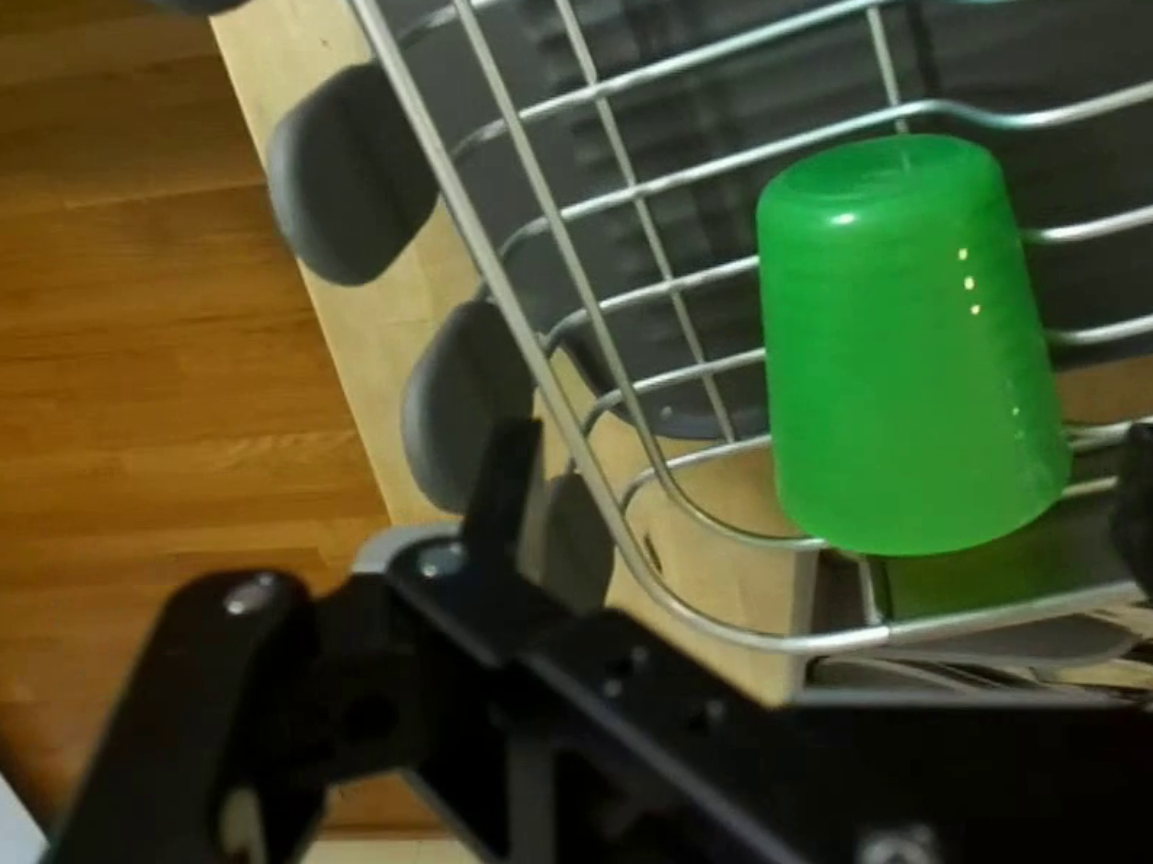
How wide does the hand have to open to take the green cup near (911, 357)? 6.8 centimetres
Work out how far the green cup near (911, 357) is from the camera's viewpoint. 24.5 centimetres
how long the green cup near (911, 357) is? 10.2 centimetres
